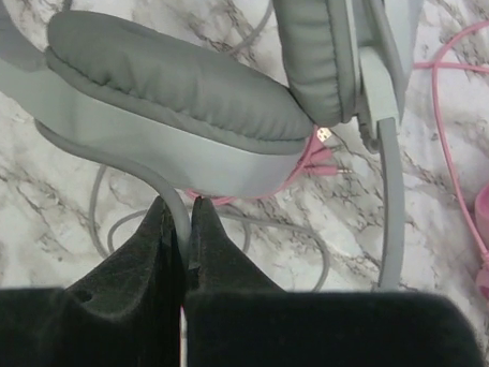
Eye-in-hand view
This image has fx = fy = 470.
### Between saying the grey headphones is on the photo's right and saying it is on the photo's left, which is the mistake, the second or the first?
The first.

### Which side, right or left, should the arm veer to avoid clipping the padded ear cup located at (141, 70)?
Right.

